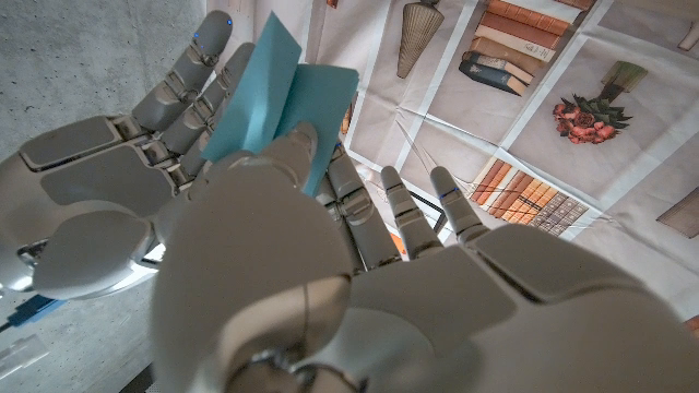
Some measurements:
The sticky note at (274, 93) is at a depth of 133 millimetres.
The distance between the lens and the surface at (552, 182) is 456 millimetres.
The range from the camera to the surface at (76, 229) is 122 millimetres.
